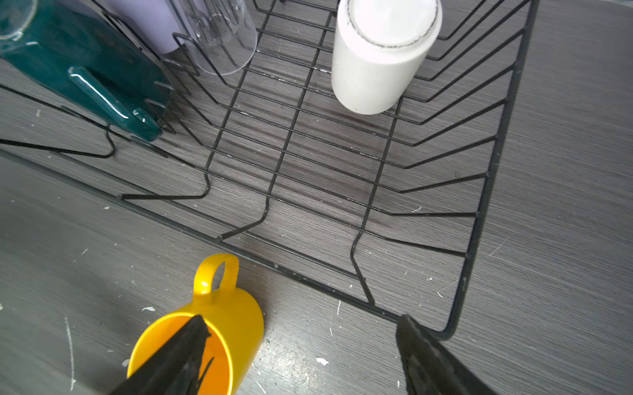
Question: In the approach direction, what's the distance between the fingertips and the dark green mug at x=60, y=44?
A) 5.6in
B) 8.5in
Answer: A

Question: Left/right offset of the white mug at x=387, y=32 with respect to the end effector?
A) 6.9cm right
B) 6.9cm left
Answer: A

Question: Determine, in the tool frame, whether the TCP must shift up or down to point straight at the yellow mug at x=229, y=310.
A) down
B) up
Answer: A

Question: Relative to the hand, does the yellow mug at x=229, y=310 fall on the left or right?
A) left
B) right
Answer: A

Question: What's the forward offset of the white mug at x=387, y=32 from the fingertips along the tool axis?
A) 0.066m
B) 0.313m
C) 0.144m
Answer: C

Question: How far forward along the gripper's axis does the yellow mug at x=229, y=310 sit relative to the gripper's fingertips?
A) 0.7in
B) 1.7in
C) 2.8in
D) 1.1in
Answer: C

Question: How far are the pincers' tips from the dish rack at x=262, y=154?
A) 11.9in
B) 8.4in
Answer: B

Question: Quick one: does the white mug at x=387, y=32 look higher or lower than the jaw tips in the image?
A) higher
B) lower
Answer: A

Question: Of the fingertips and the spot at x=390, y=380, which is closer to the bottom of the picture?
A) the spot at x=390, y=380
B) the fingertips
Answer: A

